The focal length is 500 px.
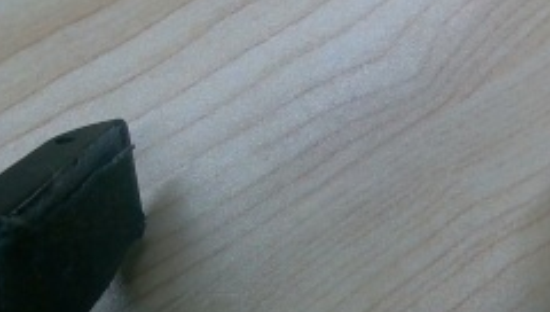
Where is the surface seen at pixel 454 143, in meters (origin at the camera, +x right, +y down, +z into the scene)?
(0.038, -0.003, 0.100)

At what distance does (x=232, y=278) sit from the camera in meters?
0.095

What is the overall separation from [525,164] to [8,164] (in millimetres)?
106

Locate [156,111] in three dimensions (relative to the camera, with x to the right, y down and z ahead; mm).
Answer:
(-25, -10, 110)

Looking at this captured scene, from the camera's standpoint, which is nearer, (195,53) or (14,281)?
(14,281)

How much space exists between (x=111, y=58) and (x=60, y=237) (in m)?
0.057

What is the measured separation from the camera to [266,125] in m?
0.106

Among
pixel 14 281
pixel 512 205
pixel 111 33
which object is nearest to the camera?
pixel 14 281

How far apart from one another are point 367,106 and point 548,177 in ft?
0.132

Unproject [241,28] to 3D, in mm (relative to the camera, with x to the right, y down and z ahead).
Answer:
(-7, -29, 115)

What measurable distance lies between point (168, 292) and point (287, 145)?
36 mm

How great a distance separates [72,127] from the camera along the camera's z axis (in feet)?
0.363

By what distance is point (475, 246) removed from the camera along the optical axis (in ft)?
0.302

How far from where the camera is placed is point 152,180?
10.4cm

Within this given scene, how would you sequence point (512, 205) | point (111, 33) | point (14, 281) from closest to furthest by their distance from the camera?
point (14, 281) < point (512, 205) < point (111, 33)

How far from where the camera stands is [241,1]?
0.386 feet

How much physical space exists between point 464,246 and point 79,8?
0.331ft

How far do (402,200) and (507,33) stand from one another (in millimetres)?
48

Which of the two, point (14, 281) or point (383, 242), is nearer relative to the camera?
point (14, 281)

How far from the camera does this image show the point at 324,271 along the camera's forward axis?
0.094 m

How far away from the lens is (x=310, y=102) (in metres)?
0.107

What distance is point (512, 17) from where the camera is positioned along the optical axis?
10.9 cm
